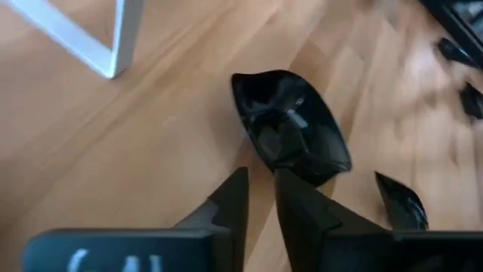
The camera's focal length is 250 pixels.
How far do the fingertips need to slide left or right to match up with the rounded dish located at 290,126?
Roughly 2.3 cm right.
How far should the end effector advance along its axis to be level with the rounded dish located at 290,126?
About 6.6 cm.
